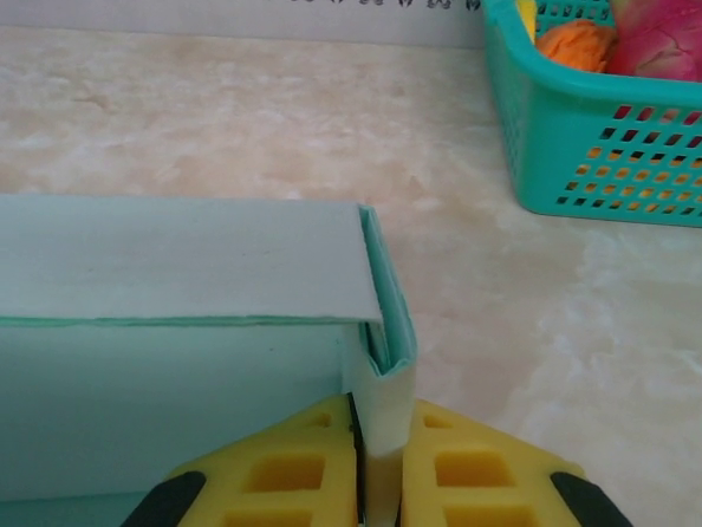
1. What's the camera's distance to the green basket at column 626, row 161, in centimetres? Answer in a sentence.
The depth of the green basket at column 626, row 161 is 23.1 cm.
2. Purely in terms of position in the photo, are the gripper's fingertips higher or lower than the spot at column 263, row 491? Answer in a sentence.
The gripper's fingertips are higher in the photo.
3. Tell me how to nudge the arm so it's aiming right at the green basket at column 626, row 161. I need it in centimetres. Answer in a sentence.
Aiming the tool tip at the green basket at column 626, row 161 without moving forward requires 12.4 cm to the right and 1.1 cm up.
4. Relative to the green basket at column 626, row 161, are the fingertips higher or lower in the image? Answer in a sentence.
In the image, the fingertips appear lower than the green basket at column 626, row 161.
